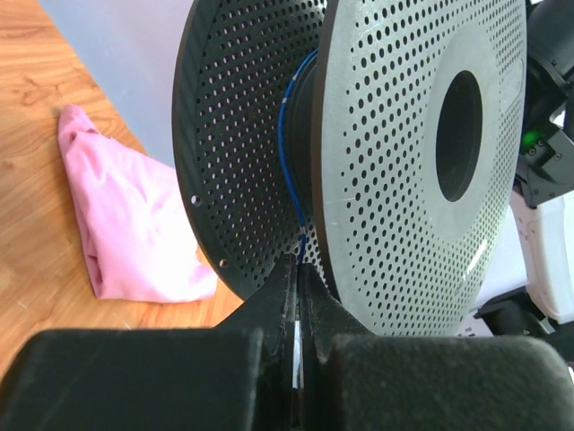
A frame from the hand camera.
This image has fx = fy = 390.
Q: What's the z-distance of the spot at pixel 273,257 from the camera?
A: About 16.5 cm.
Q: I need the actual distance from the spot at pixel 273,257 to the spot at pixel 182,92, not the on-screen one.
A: About 7.4 cm.
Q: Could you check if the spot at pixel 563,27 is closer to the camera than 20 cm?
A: No.
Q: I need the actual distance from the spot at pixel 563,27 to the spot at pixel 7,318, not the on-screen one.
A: About 48.2 cm.
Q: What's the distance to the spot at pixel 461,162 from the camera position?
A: About 18.0 cm.
